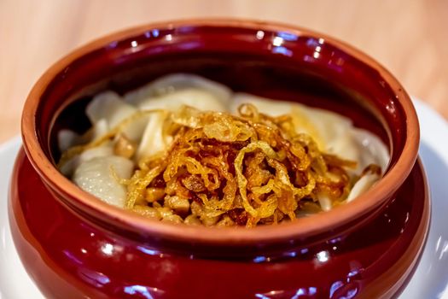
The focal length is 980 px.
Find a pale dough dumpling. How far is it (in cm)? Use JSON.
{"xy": [104, 178], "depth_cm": 29.9}
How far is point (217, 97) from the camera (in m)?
0.34
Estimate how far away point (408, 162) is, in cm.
26.6
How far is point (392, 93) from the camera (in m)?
0.30
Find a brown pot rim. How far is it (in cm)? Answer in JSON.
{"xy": [223, 234], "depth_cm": 24.3}
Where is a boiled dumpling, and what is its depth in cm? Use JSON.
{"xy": [310, 124], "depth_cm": 33.3}
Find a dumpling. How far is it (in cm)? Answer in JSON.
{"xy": [181, 93], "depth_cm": 34.2}
